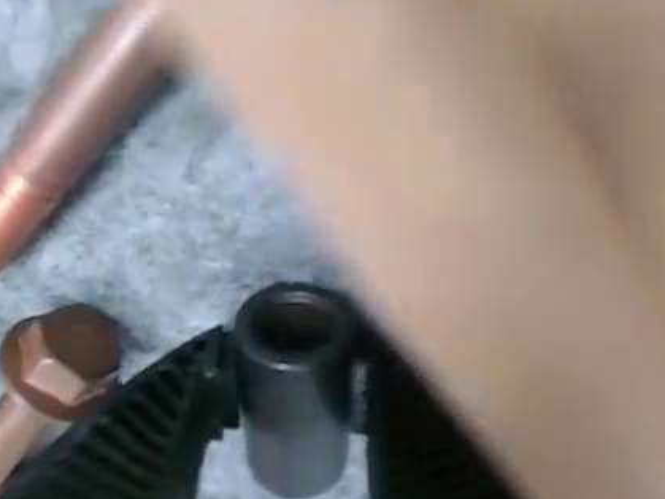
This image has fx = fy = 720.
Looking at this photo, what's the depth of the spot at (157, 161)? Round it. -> 0.10 m.
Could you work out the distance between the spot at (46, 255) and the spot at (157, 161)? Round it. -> 0.03 m.
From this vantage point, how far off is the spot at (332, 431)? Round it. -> 0.12 m.
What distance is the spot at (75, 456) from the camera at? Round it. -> 0.10 m.
